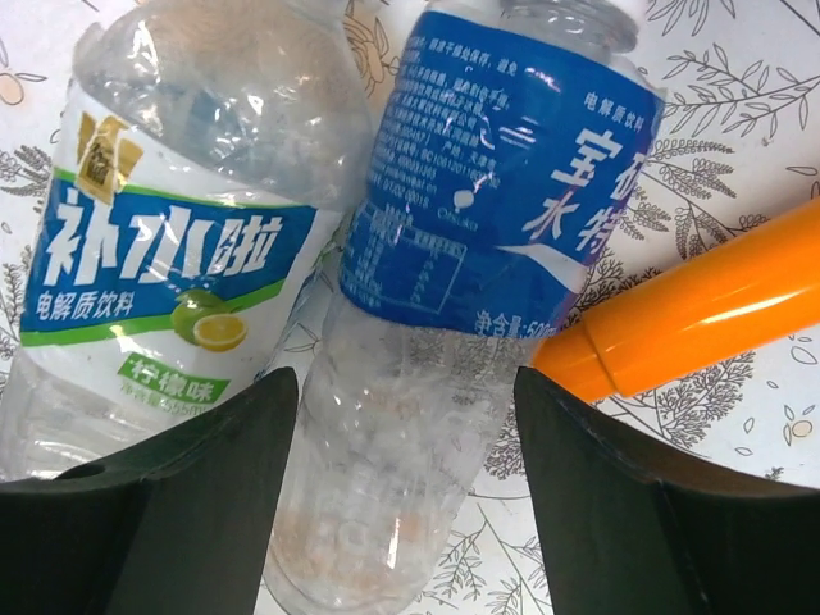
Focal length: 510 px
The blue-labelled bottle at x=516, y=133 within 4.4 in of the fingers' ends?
yes
